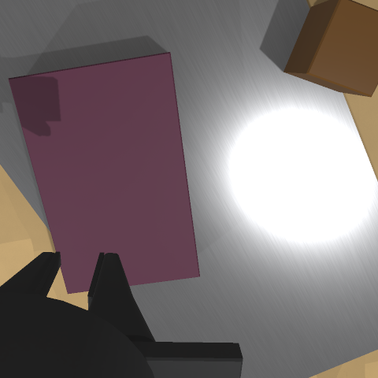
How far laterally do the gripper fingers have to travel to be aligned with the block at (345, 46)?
Right: 14 centimeters
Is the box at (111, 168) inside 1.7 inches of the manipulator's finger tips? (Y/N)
N
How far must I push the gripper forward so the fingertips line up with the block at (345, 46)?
Approximately 9 centimeters
